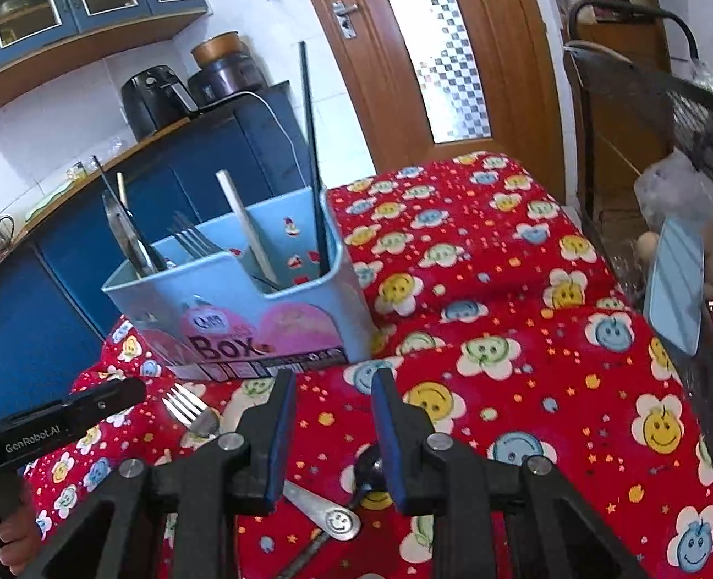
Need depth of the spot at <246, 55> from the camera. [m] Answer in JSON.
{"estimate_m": 1.15}
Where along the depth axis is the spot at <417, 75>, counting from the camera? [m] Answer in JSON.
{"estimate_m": 1.15}
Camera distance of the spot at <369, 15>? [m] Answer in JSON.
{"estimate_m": 1.00}
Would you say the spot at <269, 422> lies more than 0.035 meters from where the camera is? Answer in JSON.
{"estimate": true}
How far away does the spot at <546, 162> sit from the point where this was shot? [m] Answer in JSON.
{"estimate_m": 1.20}
